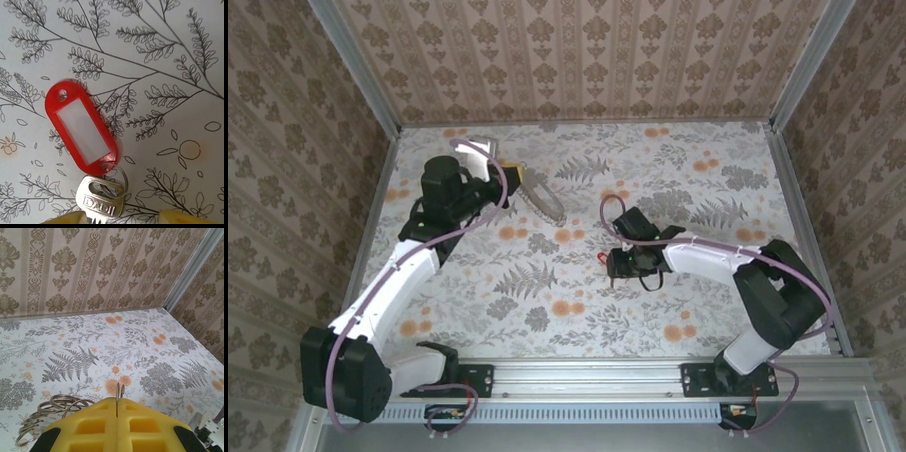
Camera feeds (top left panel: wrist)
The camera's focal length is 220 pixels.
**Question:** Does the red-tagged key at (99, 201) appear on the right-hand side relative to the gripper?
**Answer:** Nope.

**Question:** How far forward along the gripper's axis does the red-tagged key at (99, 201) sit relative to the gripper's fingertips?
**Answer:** Close to 1.7 centimetres.

